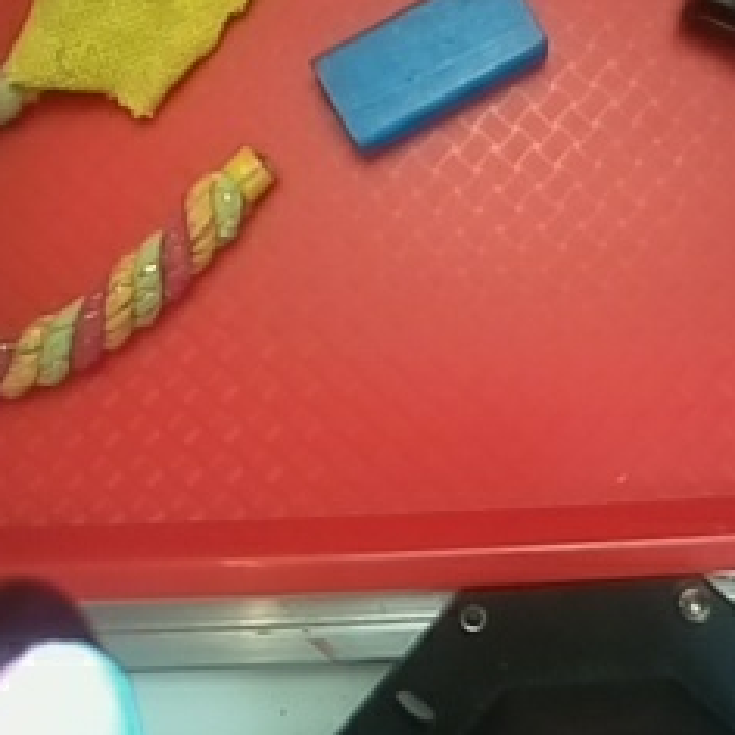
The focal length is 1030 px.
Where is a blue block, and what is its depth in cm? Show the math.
Pixel: (471, 35)
Edge pixels: (337, 110), (526, 8)
Apparent size = sqrt((526 - 337)^2 + (110 - 8)^2) = 215 px
Physical size ≈ 6.0 cm
Distance from the camera = focal length * physical size / apparent size = 1030 * 6.0 / 215 = 28.7 cm
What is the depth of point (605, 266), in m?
0.294
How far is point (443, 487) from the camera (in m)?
0.287
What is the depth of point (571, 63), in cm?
29.9
